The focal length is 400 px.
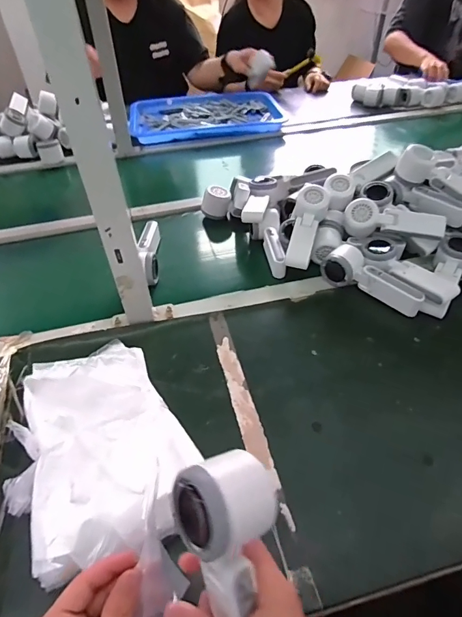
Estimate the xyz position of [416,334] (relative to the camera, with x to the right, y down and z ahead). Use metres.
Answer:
(0.282, 0.039, 0.602)

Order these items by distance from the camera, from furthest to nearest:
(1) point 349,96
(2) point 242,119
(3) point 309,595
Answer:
(1) point 349,96, (2) point 242,119, (3) point 309,595

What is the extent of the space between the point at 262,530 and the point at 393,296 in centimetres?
45.1

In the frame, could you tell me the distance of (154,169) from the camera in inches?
45.74

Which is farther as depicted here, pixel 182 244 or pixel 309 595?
pixel 182 244

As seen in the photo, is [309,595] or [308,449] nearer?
[309,595]

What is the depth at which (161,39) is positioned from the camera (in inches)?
57.24

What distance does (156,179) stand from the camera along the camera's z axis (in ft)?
3.87

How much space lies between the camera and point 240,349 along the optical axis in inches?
23.30

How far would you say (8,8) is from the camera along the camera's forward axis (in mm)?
873

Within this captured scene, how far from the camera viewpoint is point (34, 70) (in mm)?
969

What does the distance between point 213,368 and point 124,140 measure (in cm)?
83.0

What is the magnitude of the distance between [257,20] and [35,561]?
1777mm

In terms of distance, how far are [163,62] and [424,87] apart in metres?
0.93

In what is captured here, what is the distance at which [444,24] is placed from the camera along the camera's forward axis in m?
1.56

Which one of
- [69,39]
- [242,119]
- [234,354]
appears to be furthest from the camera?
[242,119]

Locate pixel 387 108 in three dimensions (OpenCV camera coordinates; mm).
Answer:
(517, -661, 1302)

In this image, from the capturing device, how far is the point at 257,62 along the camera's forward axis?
1.19m

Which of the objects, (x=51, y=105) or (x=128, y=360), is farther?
(x=51, y=105)

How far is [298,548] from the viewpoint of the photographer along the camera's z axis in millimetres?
406

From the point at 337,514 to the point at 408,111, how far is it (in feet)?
4.26

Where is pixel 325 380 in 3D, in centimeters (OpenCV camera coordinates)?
(12.8, 9.7, 53.5)

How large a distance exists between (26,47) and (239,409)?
991 millimetres
